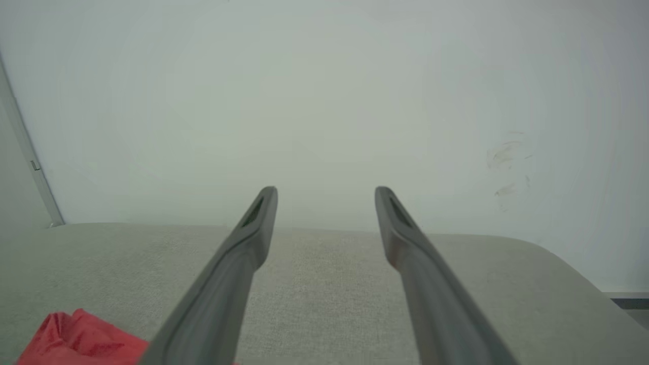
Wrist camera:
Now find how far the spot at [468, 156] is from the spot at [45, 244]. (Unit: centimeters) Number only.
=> 95.0
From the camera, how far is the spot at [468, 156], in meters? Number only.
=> 0.598
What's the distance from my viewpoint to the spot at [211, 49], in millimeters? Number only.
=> 613
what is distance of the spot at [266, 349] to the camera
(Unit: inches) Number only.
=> 9.9
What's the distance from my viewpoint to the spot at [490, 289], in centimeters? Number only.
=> 32.8
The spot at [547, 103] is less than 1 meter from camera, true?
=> yep
